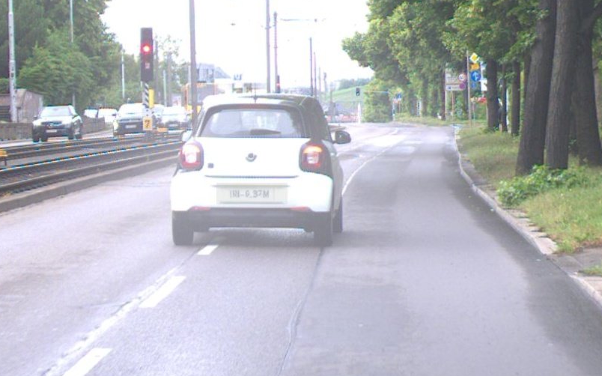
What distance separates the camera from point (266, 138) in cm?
2486

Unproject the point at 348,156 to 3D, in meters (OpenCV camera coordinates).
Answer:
(0.47, -0.31, 25.58)

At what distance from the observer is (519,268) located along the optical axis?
22.2 m

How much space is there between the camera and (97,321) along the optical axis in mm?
17304

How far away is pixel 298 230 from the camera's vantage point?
25.0 metres

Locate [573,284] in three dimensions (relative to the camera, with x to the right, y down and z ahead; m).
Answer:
(2.15, 0.76, 20.24)

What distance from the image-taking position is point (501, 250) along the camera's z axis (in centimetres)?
2513

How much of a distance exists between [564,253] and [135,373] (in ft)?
36.9

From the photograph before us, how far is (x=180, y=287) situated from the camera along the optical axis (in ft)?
65.9

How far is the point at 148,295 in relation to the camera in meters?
19.4

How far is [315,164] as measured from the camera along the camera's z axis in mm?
24924

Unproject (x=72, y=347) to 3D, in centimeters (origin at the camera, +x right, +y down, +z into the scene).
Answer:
(-138, 95, 1553)

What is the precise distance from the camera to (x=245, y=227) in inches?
992
